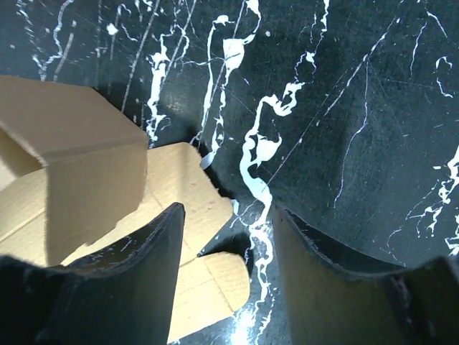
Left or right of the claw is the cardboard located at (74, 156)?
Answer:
left
